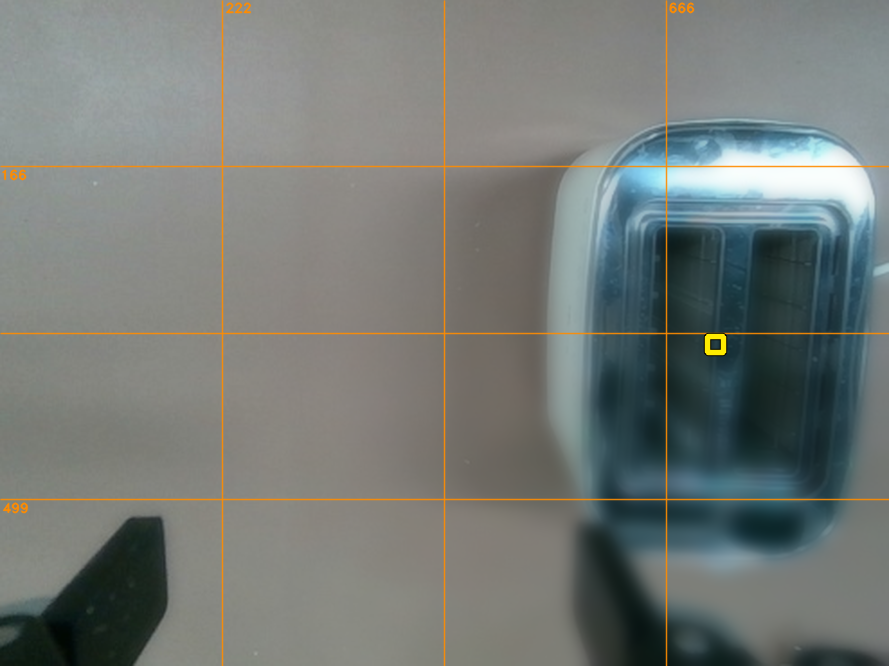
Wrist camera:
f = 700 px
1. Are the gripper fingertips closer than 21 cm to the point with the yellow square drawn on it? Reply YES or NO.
NO.
